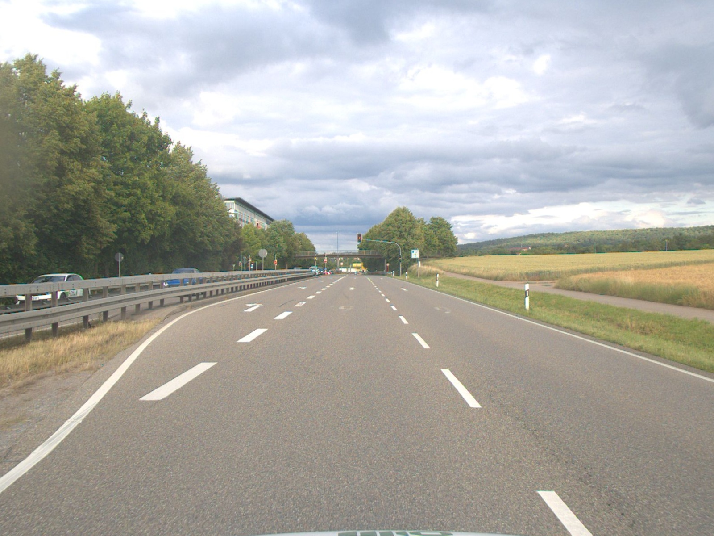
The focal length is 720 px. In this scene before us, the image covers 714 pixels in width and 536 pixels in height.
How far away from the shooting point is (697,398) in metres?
8.54

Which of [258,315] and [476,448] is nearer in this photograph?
[476,448]

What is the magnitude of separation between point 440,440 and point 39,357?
784 cm

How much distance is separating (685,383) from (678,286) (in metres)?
25.3

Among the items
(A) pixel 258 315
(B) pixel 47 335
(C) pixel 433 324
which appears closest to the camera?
(B) pixel 47 335

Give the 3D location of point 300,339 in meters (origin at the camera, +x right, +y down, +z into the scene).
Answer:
(-1.16, 1.41, 14.96)

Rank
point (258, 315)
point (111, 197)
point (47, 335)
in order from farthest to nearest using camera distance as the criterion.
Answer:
point (111, 197)
point (258, 315)
point (47, 335)

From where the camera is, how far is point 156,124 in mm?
56618

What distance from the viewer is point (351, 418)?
7221 millimetres

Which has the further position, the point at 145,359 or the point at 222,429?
the point at 145,359

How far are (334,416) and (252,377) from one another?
108 inches

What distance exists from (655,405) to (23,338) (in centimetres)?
1234

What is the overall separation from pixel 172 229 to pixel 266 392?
5562 cm

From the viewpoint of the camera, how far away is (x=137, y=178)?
2036 inches

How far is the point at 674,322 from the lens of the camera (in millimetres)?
23340

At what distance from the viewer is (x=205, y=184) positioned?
7686 centimetres

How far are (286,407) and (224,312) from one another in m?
16.0

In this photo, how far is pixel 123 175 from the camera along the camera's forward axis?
58.0 meters

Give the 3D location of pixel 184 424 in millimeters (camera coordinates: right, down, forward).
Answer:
(-1687, 1453, 7040)

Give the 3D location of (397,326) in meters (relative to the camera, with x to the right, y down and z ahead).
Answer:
(1.05, 1.44, 18.68)

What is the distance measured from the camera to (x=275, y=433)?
261 inches

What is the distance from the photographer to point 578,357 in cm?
1236

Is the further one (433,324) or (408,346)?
(433,324)
